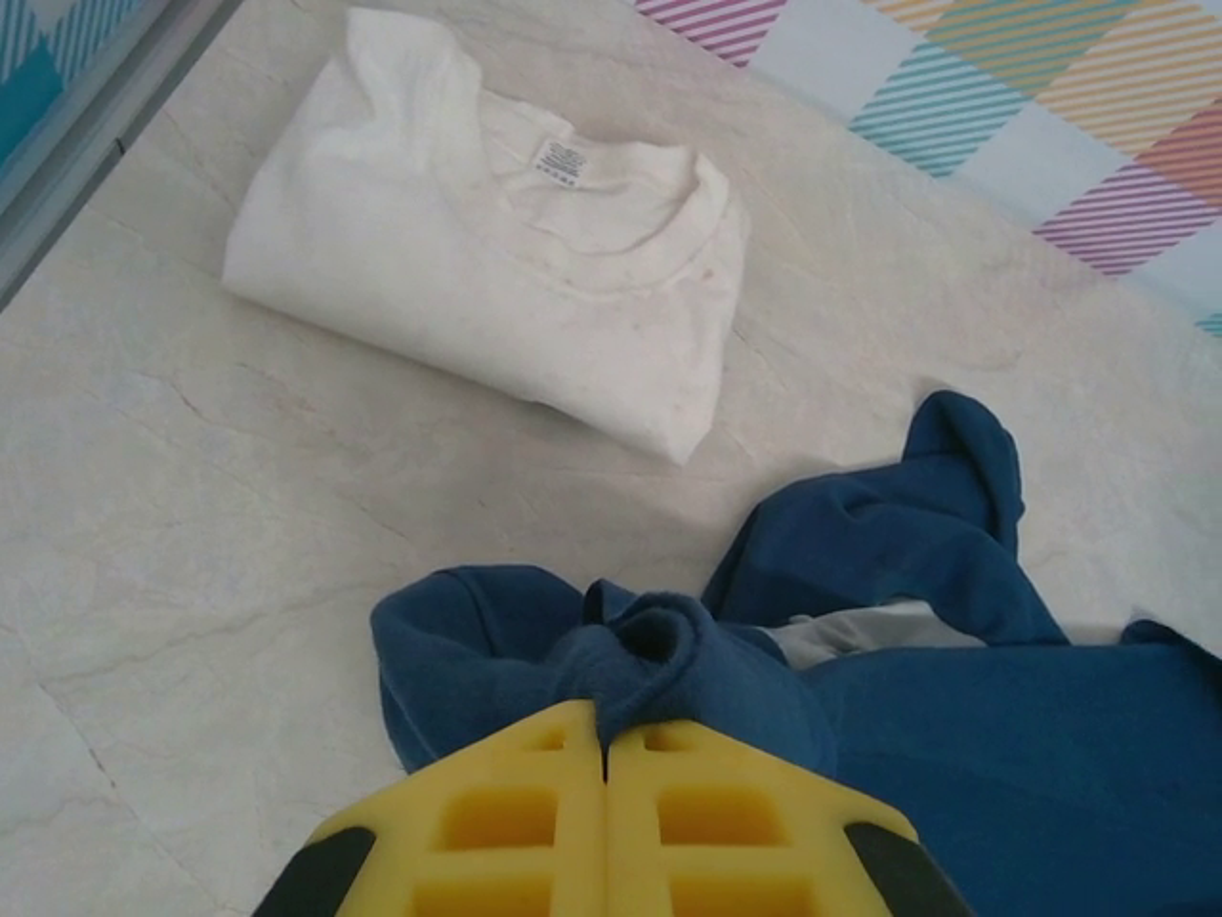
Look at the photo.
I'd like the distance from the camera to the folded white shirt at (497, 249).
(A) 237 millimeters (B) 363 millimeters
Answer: (B) 363 millimeters
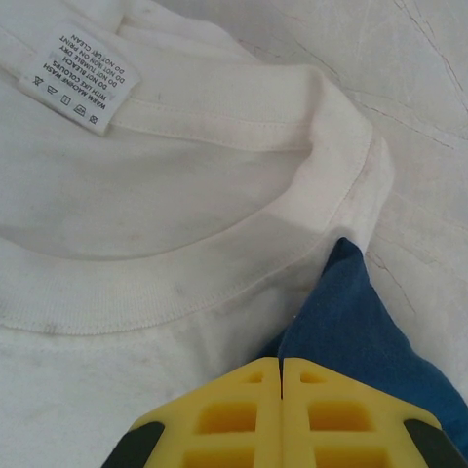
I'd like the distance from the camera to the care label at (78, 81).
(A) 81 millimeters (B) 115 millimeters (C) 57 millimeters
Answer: (B) 115 millimeters
